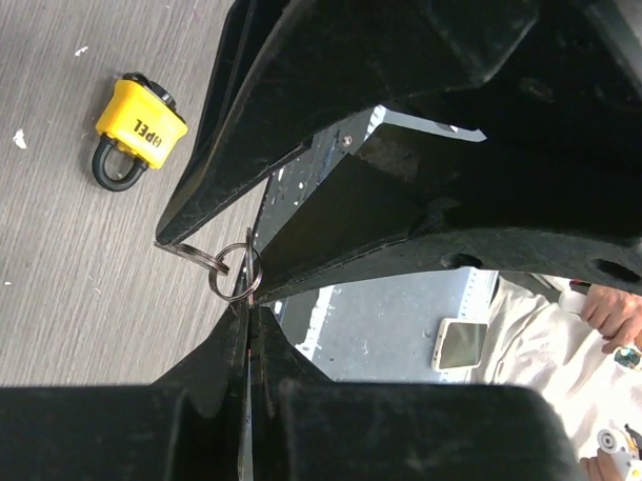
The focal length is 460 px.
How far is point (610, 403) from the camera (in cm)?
93.0
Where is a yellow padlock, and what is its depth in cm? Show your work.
Pixel: (141, 125)
Opposite edges: (97, 181), (164, 89)
Span in the image = sqrt((164 - 97)^2 + (181 - 89)^2) = 114 px
Physical span ≈ 7.0 cm
Distance = focal length * physical span / span in the image = 460 * 7.0 / 114 = 28.2 cm
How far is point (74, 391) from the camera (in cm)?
3.4
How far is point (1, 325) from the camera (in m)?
0.266
